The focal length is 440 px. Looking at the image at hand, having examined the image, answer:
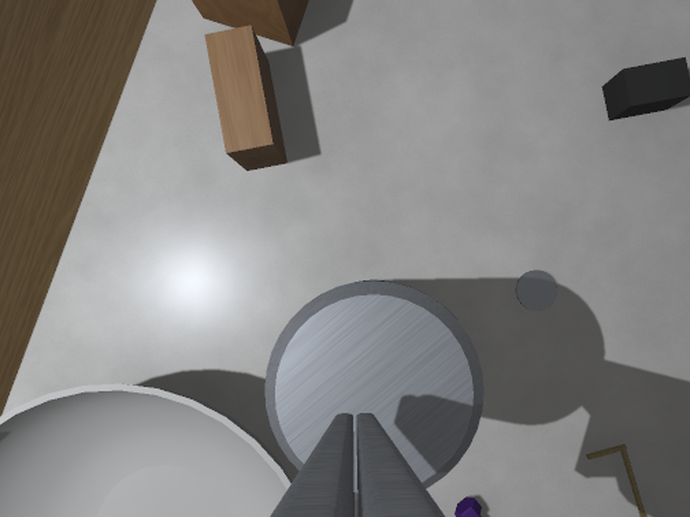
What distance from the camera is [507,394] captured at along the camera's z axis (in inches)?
9.51

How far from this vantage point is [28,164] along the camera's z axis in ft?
3.19

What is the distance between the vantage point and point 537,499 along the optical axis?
23.8 centimetres

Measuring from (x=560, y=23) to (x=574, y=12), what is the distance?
0.033ft

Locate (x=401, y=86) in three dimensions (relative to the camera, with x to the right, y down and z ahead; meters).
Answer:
(0.033, -0.099, 0.254)

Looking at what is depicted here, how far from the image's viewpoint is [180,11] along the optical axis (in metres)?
0.27

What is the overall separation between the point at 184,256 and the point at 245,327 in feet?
0.18

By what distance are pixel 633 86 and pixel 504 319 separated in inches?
5.50

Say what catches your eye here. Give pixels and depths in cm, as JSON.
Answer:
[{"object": "bowl", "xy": [100, 498], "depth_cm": 25.0}, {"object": "coin", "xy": [535, 290], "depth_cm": 24.1}, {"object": "block", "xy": [245, 99], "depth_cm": 22.2}, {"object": "can", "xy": [377, 372], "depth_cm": 12.7}, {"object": "hex key", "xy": [633, 486], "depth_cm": 23.2}]

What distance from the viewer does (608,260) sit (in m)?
0.24

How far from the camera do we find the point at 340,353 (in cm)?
12.8

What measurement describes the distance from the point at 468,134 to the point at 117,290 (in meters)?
0.22

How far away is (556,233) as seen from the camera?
24.4cm

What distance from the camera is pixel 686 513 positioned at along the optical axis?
0.23 m

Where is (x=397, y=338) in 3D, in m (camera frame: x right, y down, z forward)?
(0.016, 0.024, 0.127)
